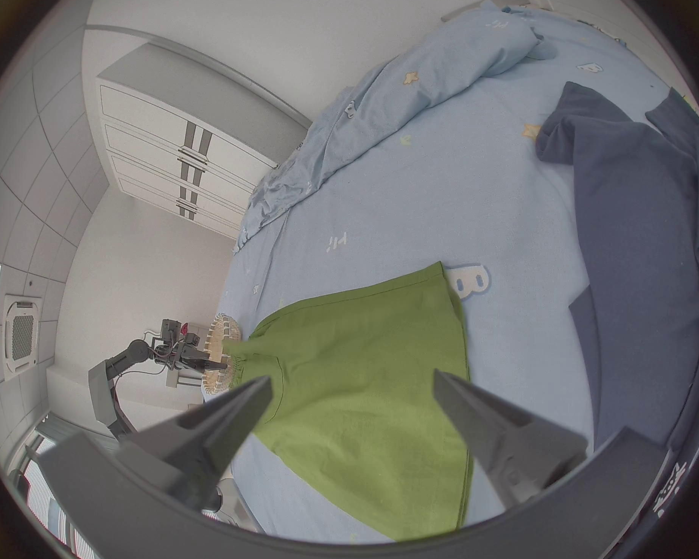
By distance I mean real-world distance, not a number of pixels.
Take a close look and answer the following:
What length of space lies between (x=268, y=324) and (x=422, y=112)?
21.66 inches

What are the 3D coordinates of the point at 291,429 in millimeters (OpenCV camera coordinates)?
(-77, 203, 219)

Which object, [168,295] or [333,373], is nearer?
[333,373]

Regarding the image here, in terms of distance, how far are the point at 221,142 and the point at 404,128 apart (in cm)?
121.9

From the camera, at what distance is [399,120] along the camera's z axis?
0.32m

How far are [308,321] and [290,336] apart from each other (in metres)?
0.04

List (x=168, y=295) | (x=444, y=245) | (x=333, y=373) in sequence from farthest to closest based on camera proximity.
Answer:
(x=168, y=295)
(x=333, y=373)
(x=444, y=245)

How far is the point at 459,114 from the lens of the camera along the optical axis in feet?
0.76

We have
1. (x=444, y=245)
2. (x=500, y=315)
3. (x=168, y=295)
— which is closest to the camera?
(x=500, y=315)

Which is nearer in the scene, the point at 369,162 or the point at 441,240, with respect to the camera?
the point at 441,240

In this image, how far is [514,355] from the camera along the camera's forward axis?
0.12m

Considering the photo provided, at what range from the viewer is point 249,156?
1051 millimetres

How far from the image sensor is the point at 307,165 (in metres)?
0.51

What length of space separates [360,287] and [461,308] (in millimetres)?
139

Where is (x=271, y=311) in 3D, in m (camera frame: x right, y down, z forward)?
(-0.194, 0.080, 0.462)

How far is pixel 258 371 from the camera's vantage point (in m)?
0.36

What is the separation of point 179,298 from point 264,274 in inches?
104.61

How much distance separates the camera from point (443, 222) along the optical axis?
208 mm

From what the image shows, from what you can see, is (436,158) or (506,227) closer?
(506,227)

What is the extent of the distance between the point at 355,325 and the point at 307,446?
172 mm

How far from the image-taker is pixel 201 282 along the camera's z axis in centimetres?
231.1

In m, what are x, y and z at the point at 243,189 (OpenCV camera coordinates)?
(-0.849, -0.724, 1.373)

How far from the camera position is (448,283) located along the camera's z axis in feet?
0.60
